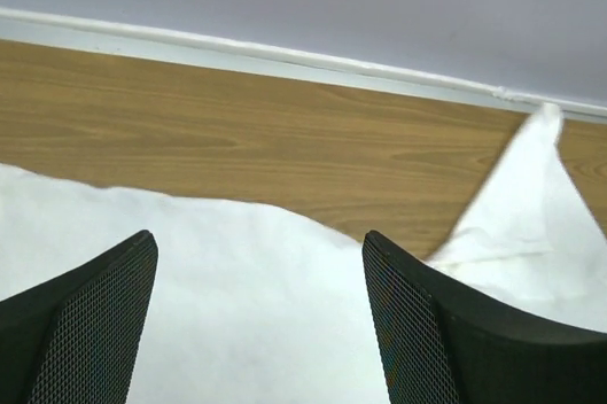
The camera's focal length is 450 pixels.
| depth to the white cloth at [258, 362] (centimeters) | 32 |
